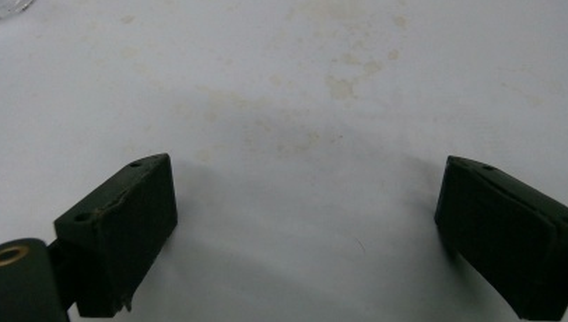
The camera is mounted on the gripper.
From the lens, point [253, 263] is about 3.7 in away.
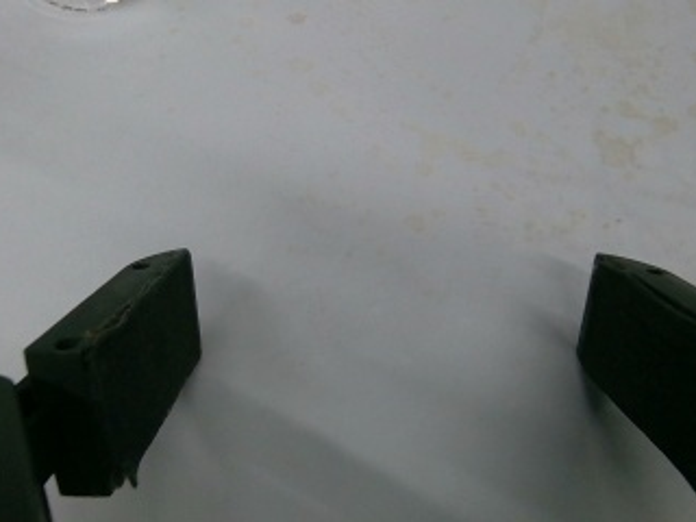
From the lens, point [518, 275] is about 4.3 in away.
